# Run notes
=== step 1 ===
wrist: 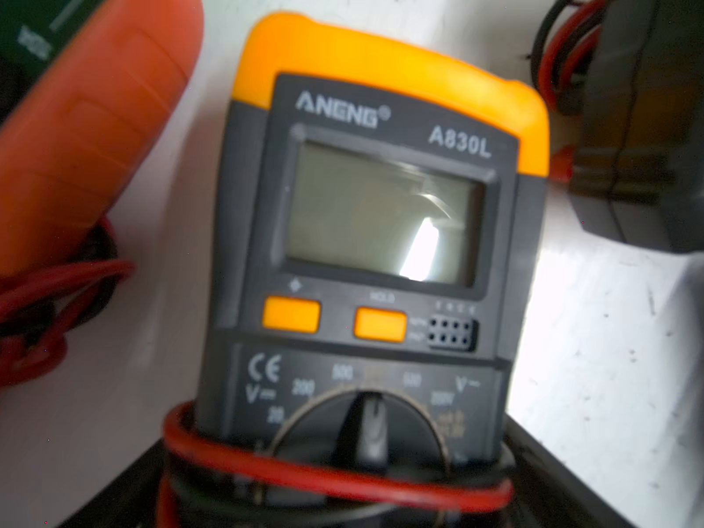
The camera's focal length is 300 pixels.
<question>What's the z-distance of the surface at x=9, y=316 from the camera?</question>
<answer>Around 6.0 cm</answer>
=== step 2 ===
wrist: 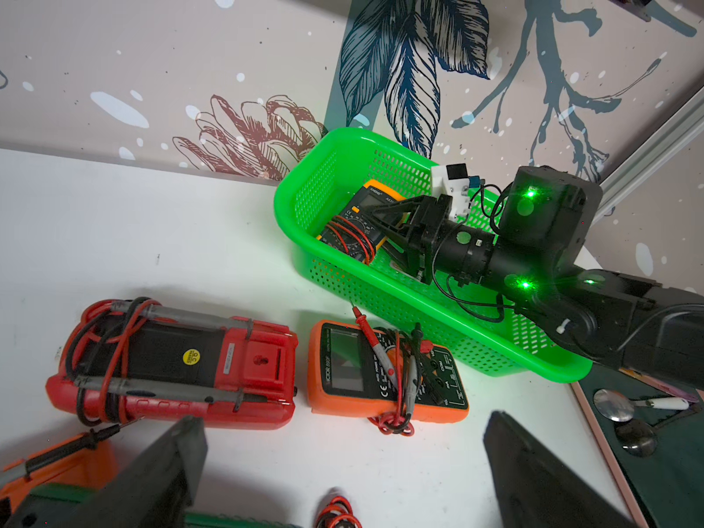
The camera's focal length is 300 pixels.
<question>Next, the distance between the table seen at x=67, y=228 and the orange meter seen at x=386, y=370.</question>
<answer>Around 37.2 cm</answer>
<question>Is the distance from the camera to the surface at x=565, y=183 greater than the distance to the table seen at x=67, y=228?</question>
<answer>Nope</answer>
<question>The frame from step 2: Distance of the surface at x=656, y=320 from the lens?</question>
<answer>Around 22.0 cm</answer>
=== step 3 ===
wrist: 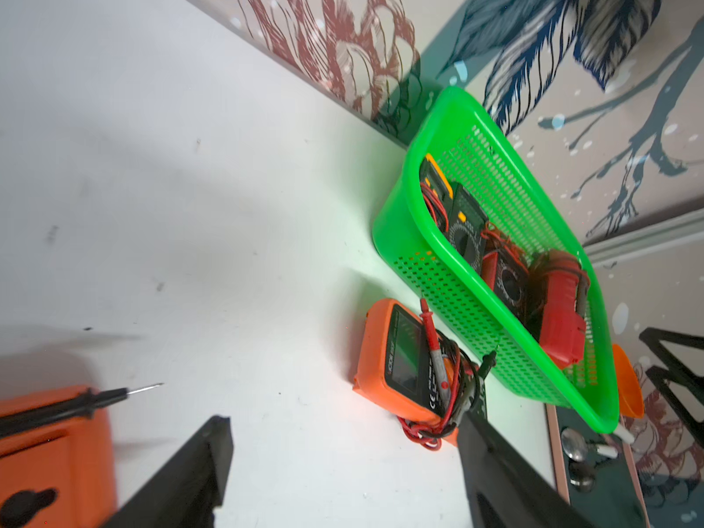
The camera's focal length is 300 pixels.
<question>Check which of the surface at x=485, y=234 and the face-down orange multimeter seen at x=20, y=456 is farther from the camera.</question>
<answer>The surface at x=485, y=234</answer>
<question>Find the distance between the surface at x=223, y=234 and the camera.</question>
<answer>Around 23.4 cm</answer>
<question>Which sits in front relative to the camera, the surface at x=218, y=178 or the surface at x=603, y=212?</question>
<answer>The surface at x=218, y=178</answer>
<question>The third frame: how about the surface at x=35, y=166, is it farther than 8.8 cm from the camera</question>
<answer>Yep</answer>
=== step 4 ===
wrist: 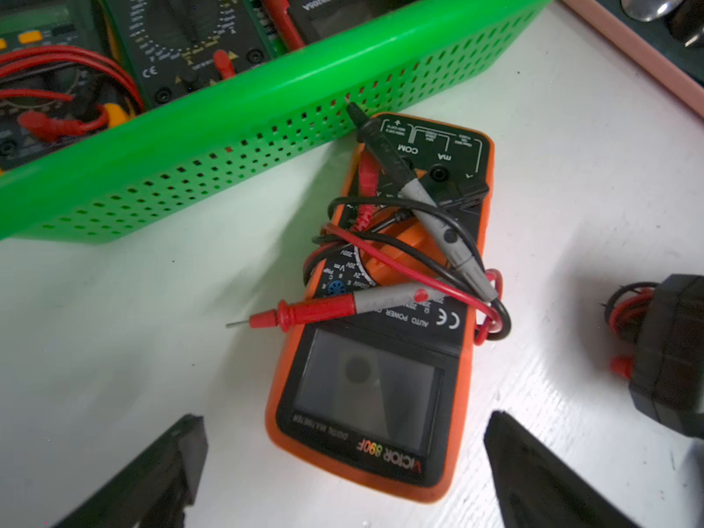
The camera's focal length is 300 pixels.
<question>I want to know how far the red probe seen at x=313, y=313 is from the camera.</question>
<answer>Around 12.5 cm</answer>
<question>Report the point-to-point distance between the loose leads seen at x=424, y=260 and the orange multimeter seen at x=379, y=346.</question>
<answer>Around 4.0 cm</answer>
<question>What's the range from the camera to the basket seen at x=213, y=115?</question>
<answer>Around 9.1 cm</answer>
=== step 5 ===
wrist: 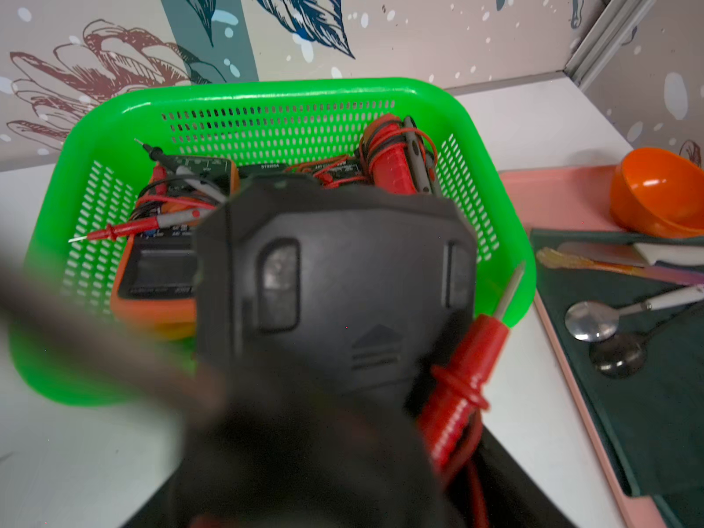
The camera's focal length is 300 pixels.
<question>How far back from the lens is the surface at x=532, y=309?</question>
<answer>Around 32.9 cm</answer>
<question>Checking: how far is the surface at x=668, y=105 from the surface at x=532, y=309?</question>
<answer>Around 42.3 cm</answer>
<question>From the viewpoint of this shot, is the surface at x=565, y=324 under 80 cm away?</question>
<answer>Yep</answer>
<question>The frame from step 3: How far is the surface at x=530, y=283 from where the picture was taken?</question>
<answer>Around 44.0 cm</answer>
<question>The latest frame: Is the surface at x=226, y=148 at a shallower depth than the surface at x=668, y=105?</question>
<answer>Yep</answer>
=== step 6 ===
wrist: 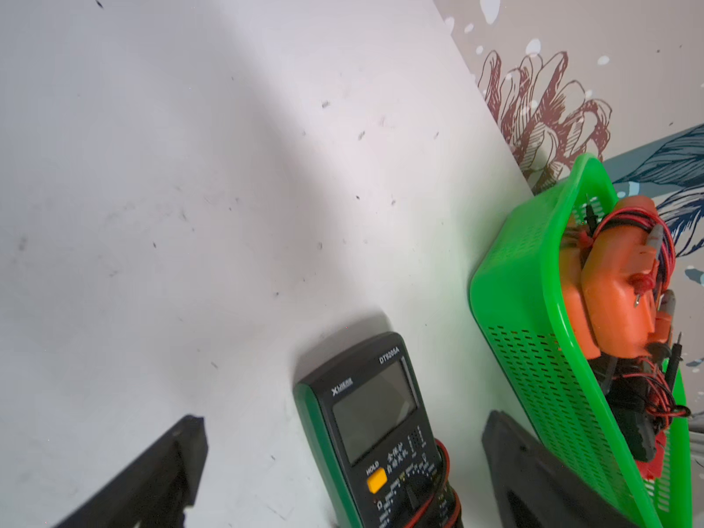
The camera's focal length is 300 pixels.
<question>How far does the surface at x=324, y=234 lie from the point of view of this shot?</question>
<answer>Around 22.4 cm</answer>
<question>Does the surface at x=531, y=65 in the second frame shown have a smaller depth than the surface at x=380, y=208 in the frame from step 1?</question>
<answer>Nope</answer>
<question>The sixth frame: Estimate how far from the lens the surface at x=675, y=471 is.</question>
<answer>Around 36.7 cm</answer>
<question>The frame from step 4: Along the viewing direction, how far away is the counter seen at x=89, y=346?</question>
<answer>Around 16.6 cm</answer>
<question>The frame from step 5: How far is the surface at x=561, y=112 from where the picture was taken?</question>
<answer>Around 47.8 cm</answer>
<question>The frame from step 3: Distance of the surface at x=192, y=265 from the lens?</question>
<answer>Around 21.3 cm</answer>
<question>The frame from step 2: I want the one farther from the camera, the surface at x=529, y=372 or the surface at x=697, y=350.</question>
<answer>The surface at x=529, y=372</answer>
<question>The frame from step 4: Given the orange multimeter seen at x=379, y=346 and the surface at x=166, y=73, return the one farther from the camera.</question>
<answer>The surface at x=166, y=73</answer>
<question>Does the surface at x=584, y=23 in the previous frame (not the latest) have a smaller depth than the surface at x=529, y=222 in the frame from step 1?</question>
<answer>Nope</answer>
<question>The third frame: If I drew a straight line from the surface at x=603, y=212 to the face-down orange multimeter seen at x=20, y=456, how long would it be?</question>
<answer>Around 90.8 cm</answer>
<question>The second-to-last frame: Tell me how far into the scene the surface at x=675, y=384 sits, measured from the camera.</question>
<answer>Around 29.5 cm</answer>
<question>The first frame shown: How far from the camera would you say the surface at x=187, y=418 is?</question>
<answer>Around 6.0 cm</answer>
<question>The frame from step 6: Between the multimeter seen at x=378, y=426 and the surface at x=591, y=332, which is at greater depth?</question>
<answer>The surface at x=591, y=332</answer>
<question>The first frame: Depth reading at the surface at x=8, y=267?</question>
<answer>Around 5.9 cm</answer>
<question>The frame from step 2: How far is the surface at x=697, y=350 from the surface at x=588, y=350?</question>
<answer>Around 6.1 cm</answer>
